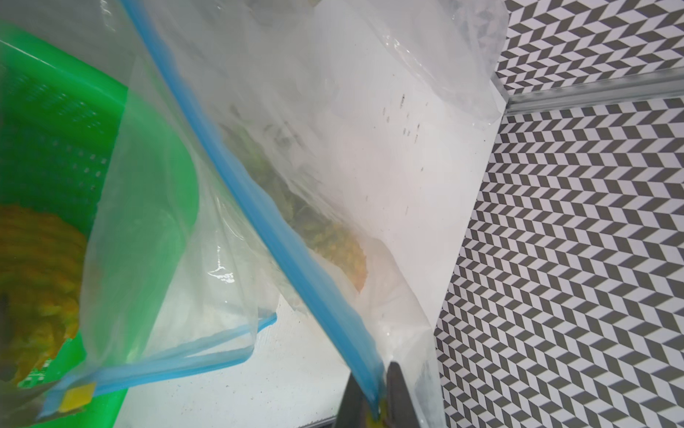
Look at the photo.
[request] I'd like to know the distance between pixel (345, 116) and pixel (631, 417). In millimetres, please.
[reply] 656 mm
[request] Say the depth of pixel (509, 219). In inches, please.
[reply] 22.5 in, roughly.
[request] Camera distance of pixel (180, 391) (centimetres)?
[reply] 29.8 cm, roughly.
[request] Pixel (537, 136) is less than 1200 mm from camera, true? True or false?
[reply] true
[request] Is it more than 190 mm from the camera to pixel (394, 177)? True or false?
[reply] true
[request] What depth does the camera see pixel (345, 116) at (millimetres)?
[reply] Pixel (345, 116) sits about 358 mm away.
